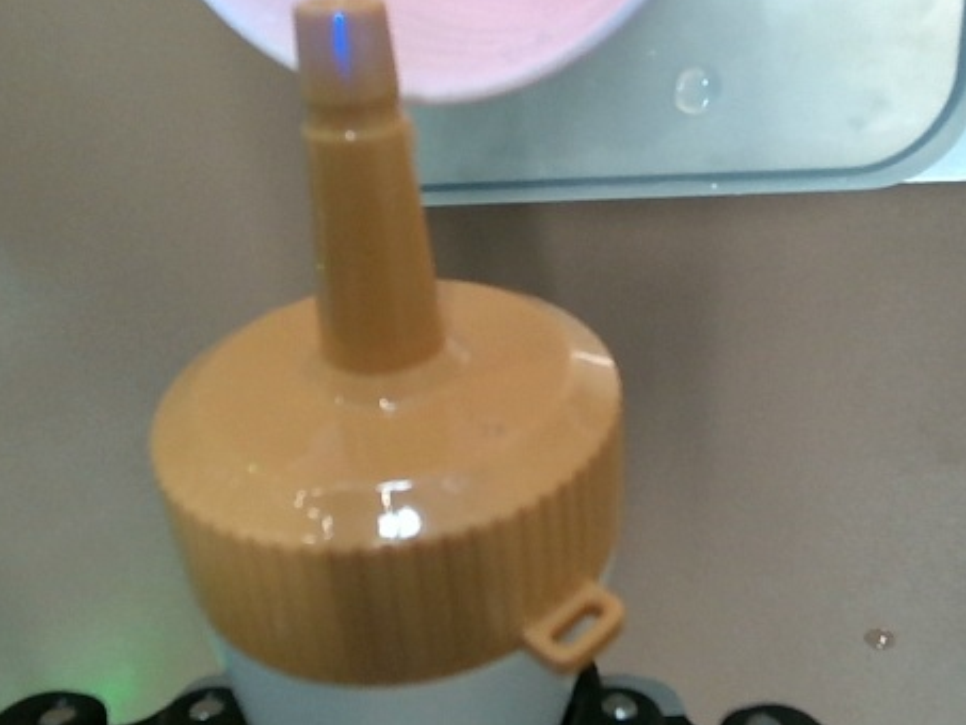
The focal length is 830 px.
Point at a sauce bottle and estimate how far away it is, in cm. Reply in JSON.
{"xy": [389, 677], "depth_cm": 7.0}
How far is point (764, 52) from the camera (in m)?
0.167
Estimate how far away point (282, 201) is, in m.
0.256
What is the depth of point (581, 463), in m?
0.071
